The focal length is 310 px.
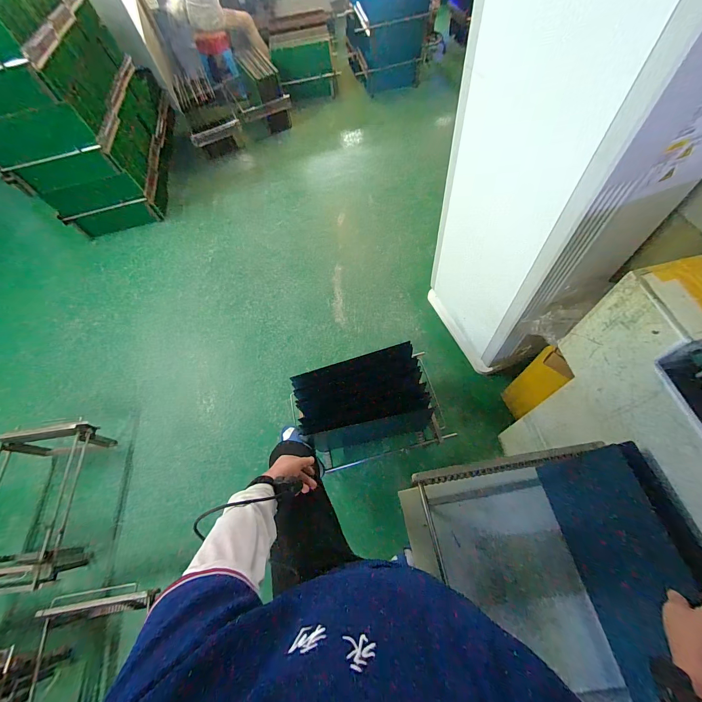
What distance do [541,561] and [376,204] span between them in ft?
7.746

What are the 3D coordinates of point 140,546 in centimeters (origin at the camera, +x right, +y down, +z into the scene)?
(-98.5, 91.7, 146.2)

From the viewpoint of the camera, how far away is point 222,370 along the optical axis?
1.848 meters

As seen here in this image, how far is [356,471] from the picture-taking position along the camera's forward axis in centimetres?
148.6

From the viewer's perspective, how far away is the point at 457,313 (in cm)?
168.3

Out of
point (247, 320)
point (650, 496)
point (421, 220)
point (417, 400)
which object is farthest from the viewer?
point (421, 220)

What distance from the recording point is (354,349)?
1.796 m

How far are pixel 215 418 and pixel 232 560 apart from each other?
148.9cm

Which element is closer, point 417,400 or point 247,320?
point 417,400

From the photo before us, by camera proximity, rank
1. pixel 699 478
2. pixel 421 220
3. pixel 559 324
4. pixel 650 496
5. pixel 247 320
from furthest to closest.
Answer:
pixel 421 220, pixel 247 320, pixel 559 324, pixel 650 496, pixel 699 478

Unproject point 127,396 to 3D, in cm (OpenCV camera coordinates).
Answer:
(-132.3, 26.9, 184.7)

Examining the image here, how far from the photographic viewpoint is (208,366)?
1881mm

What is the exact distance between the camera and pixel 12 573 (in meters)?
1.402

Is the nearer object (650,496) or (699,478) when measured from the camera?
(699,478)

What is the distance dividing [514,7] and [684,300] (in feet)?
2.529

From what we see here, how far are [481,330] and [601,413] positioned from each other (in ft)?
2.895

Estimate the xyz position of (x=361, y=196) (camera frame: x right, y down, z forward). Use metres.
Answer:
(0.085, -1.234, 2.487)

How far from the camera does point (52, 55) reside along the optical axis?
1.750 meters

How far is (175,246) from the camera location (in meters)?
2.427

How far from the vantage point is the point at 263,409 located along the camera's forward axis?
169.1 cm

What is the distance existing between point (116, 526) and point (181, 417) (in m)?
0.561

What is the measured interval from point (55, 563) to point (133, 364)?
102.5cm

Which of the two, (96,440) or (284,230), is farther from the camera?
(284,230)
